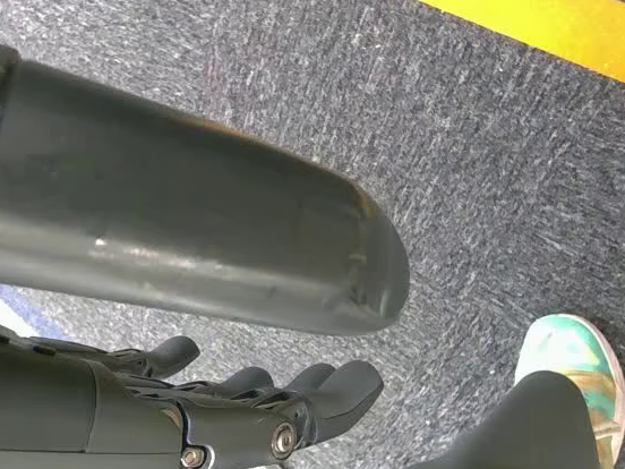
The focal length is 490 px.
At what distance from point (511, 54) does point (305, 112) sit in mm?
258

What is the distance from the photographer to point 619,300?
60.0 centimetres

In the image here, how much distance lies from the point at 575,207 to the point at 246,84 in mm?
452

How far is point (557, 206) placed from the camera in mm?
595

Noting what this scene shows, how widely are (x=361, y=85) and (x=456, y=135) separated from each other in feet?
0.440

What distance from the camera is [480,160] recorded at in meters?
0.614

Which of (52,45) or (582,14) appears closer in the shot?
(582,14)

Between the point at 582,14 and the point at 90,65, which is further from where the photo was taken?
the point at 90,65

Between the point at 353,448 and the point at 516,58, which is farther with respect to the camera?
the point at 353,448

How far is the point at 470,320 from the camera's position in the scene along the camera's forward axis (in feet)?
2.255

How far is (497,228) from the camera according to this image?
63.2 cm

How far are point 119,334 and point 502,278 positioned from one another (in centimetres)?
73.8

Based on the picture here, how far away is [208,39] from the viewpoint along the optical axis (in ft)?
2.354

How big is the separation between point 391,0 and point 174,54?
0.343 m

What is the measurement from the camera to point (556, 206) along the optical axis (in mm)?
596

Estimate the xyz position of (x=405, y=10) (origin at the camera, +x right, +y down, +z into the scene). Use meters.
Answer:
(0.106, -0.260, 0.594)

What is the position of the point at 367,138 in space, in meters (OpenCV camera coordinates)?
(0.070, -0.126, 0.665)

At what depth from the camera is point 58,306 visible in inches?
41.10

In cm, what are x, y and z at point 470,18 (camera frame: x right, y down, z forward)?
(17.1, -23.7, 57.0)

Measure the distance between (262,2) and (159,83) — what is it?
0.740ft

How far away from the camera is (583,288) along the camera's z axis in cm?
61.3
